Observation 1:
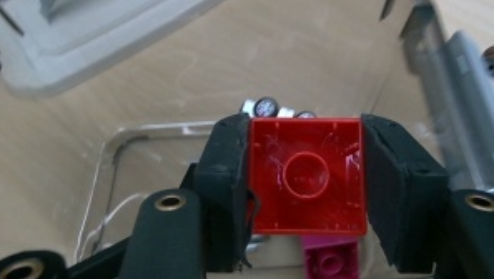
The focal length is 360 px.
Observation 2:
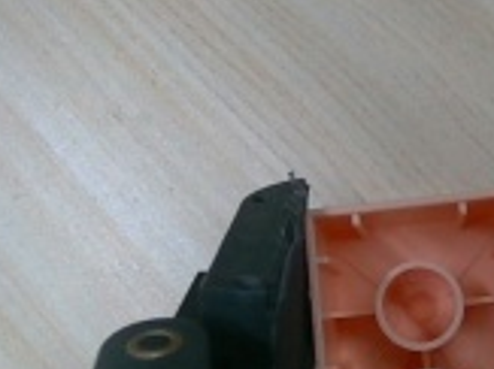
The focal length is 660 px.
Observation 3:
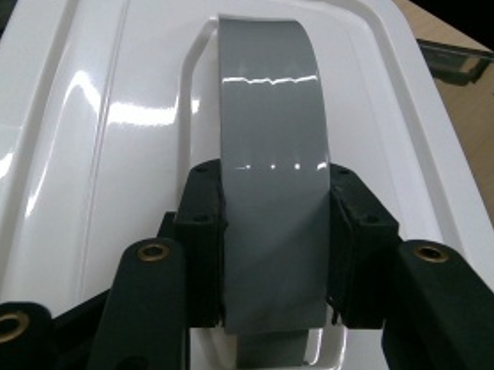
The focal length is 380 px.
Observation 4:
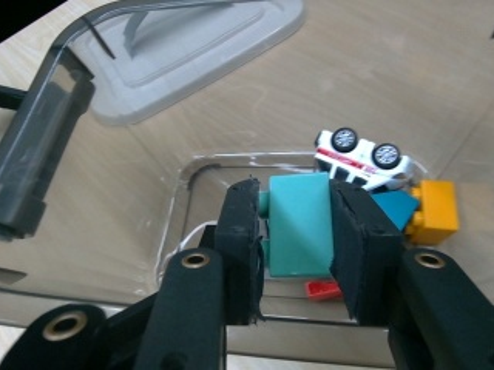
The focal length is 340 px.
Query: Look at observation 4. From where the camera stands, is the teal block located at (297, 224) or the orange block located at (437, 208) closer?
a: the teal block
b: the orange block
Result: a
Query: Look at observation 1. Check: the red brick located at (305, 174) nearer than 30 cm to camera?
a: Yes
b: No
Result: a
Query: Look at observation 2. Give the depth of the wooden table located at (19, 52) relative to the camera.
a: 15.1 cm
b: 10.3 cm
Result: a
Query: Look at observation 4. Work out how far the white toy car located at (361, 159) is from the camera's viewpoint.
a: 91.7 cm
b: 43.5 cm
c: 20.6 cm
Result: c
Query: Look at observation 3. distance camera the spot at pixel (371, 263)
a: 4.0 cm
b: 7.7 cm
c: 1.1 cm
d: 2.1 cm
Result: b
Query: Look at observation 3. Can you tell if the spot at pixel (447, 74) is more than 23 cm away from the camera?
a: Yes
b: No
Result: a
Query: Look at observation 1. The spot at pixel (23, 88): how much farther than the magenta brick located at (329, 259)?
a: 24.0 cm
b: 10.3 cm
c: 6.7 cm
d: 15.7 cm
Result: b
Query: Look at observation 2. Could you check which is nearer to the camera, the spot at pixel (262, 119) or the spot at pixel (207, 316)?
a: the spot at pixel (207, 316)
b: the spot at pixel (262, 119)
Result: a
